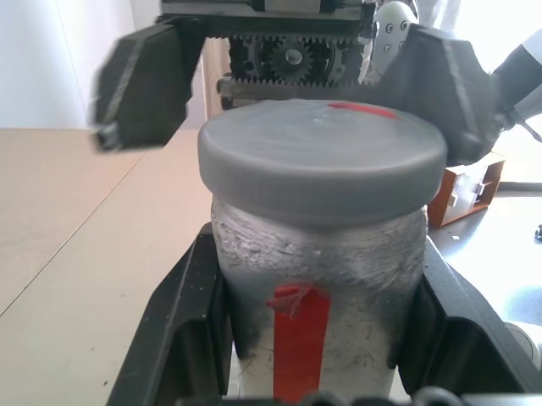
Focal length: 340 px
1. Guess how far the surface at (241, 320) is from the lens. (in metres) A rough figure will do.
Looks like 0.07 m.
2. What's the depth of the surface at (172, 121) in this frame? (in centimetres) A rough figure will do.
About 10 cm.
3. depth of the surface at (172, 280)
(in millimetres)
About 66 mm.
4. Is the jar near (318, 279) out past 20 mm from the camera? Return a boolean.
true
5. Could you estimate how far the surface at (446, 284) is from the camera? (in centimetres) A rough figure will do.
Maybe 6 cm.
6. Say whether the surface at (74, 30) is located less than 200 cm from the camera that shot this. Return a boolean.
true
